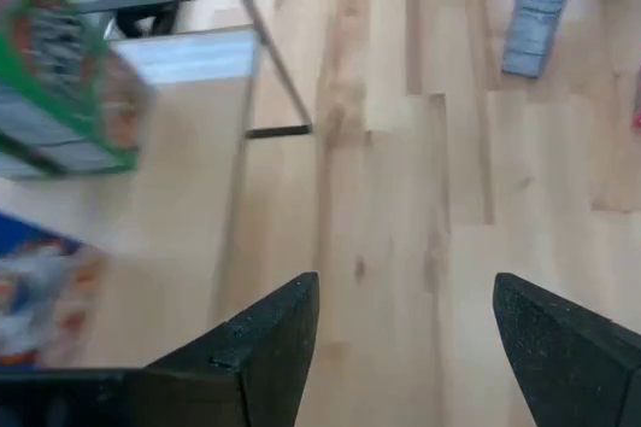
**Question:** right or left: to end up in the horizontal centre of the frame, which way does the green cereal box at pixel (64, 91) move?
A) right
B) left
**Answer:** A) right

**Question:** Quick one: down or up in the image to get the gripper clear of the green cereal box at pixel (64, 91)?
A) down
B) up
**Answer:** A) down

